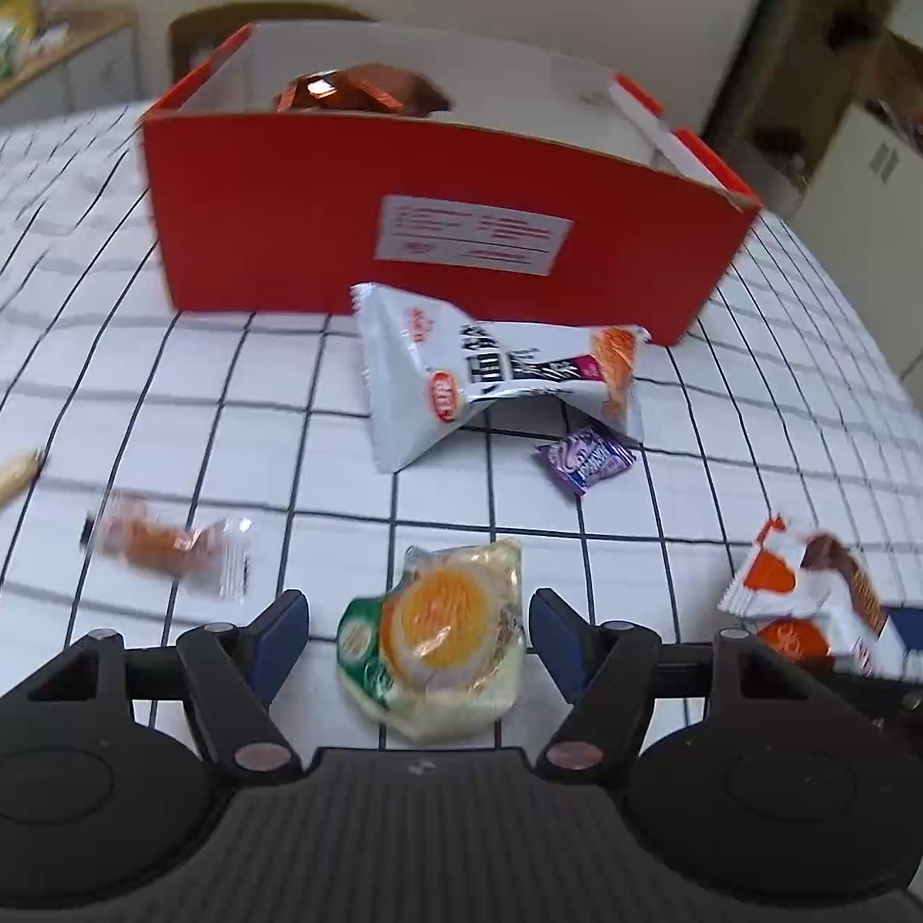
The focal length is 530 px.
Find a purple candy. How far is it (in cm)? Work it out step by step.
Location: (586, 459)
Edge pixels: (571, 432), (599, 482)
Apparent size = √((599 - 571)² + (482 - 432)²) = 57 px
Real size ≈ 2.4 cm
Depth = focal length · real size / apparent size = 530 · 2.4 / 57 = 22.3 cm
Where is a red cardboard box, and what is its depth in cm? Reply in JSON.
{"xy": [426, 214], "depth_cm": 20.0}
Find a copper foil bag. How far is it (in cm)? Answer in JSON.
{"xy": [355, 89], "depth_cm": 19.9}
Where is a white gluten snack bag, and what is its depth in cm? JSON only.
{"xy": [497, 370], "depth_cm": 19.2}
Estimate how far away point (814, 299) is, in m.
0.374
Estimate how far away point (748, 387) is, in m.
0.278
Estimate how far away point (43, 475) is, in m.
0.182
